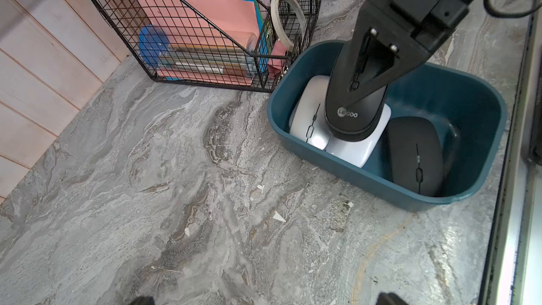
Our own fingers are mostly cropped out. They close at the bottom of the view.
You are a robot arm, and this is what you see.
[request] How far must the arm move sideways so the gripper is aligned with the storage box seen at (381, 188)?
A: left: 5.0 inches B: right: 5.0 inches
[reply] B: right: 5.0 inches
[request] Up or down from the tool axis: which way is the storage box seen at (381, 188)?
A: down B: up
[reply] A: down
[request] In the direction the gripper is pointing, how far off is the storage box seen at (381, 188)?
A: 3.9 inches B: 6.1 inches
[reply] B: 6.1 inches
